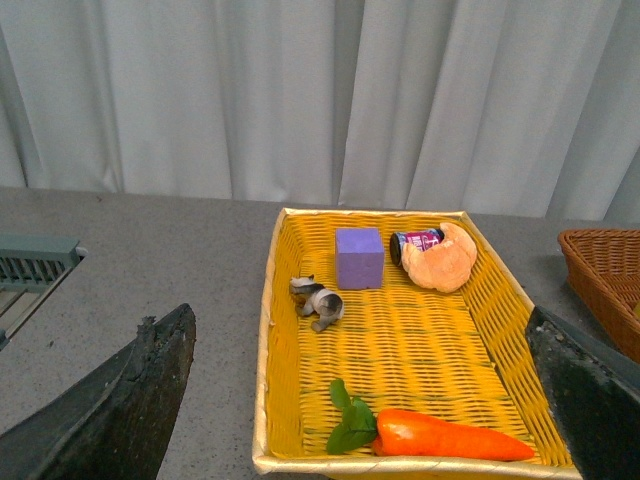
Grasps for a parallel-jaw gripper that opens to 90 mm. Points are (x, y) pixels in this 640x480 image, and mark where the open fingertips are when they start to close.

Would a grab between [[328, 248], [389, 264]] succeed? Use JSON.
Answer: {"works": true}

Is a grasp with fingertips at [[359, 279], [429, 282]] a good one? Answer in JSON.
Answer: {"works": false, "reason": "slips"}

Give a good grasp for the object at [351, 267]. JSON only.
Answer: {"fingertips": [[327, 259], [386, 259]]}

